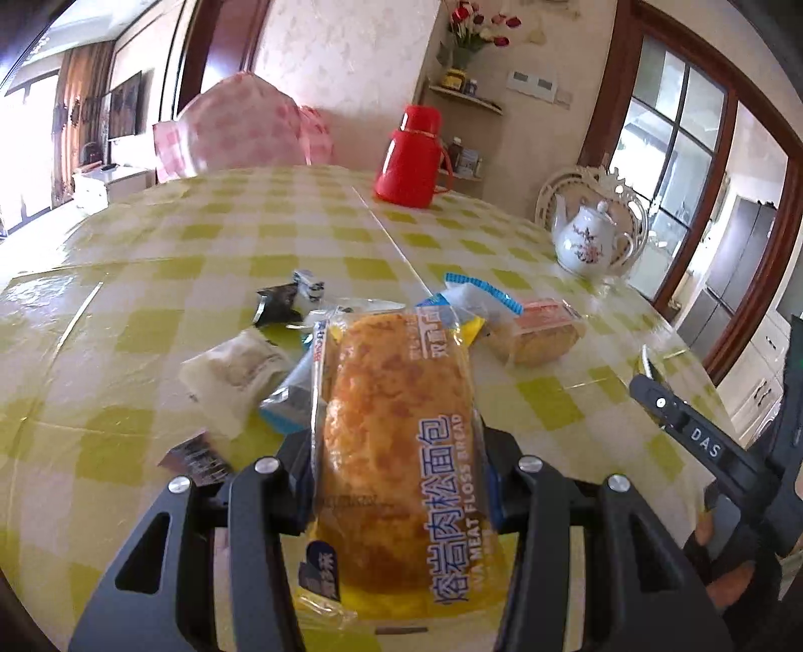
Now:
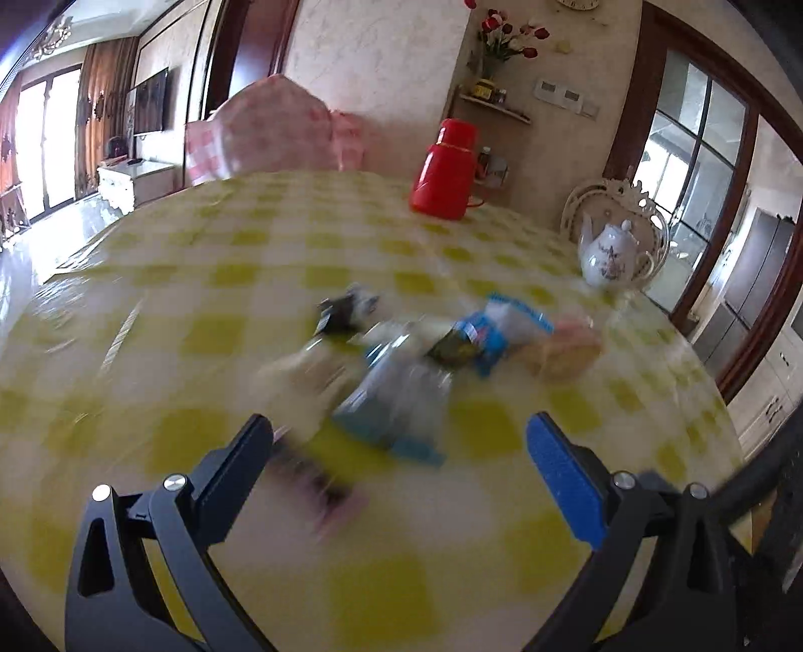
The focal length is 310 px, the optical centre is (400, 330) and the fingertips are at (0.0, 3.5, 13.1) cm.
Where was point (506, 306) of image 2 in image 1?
[465, 286]
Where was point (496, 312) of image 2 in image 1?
[453, 292]
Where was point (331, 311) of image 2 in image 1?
[267, 299]
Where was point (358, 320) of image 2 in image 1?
[299, 306]
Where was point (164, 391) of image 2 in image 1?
[97, 389]
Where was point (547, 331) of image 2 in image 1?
[515, 313]
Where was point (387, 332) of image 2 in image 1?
[325, 318]
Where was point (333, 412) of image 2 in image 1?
[261, 404]
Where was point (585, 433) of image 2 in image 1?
[563, 424]
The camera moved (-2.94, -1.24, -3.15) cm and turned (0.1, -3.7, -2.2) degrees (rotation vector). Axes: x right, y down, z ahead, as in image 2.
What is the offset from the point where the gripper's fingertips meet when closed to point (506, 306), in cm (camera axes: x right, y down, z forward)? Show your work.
In image 1: (465, 286)
Lens distortion: too large to triangulate
Depth ~ 29.1 cm
Right of the camera ~ 10.4 cm
Down from the camera ~ -2.3 cm
Offset = (right, down, depth) - fingertips = (10.4, -2.3, 29.1) - (0.0, 3.5, 13.1) = (10.4, -5.8, 16.0) cm
If I closed now, would that point be between the fingertips? no
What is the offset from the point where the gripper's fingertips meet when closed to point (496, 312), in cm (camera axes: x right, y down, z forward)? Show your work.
In image 1: (453, 292)
Lens distortion: too large to triangulate
Depth ~ 29.3 cm
Right of the camera ~ 9.4 cm
Down from the camera ~ -1.7 cm
Offset = (right, down, depth) - fingertips = (9.4, -1.7, 29.3) - (0.0, 3.5, 13.1) = (9.4, -5.2, 16.2) cm
If I closed now, would that point be between the fingertips? no
